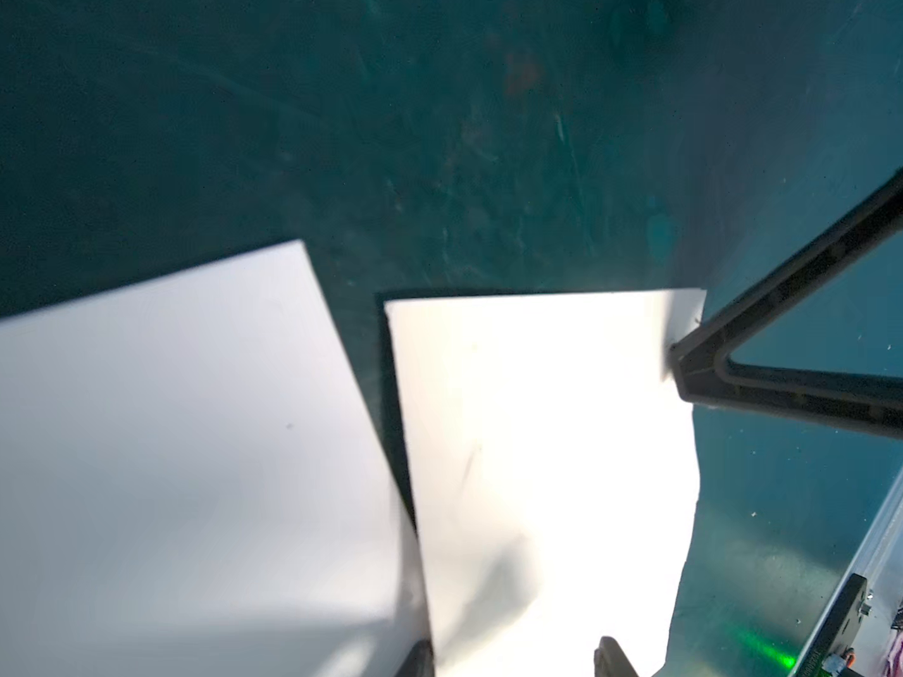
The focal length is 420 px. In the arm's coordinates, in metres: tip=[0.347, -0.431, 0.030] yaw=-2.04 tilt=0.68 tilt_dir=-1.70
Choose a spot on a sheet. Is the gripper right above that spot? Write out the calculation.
Sheet: pixel (540, 420)
Where the gripper would land: (483, 610)
Error right in the picture: about 0.018 m
Error up in the picture: about 0.043 m
Picture right, in the arm's axes = (cos(yaw), sin(yaw)) = (cos(-2.04), sin(-2.04)) = (-0.452, -0.892)
Picture up, in the arm's axes = (-sin(yaw), cos(yaw)) = (0.892, -0.452)
Move = error right * picture right + error up * picture up = 0.018 * (-0.452, -0.892) + 0.043 * (0.892, -0.452) = (0.030, -0.035) m
Target = tip + move = (0.347, -0.431) + (0.030, -0.035) = (0.377, -0.466) m
Length of the move = sqrt(0.030^2 + (-0.035)^2) = 0.046 m
Lined up (within 0.02 m)? 0.046 >= 0.02, so no
